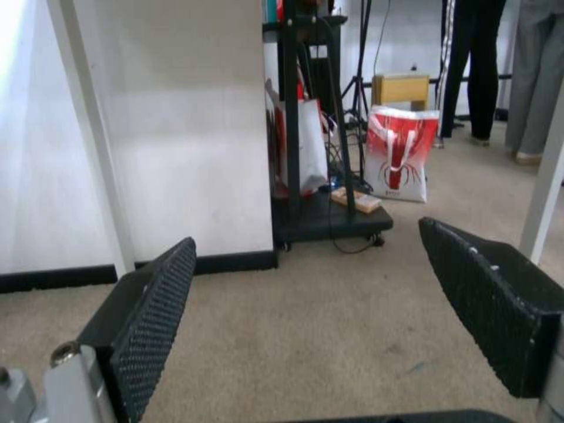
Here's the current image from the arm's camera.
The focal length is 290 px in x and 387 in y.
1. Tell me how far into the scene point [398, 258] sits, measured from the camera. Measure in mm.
Point [398, 258] sits 970 mm from the camera.
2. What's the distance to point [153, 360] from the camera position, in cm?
Measured from the camera, point [153, 360] is 8.9 cm away.
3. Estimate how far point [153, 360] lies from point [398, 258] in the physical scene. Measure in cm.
The direct distance between point [398, 258] and point [153, 360] works out to 98.2 cm.
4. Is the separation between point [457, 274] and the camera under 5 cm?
nope
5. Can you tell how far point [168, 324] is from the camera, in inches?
From where the picture was taken, point [168, 324] is about 3.9 in away.
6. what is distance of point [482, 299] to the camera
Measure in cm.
The distance from the camera to point [482, 299] is 8.8 cm.
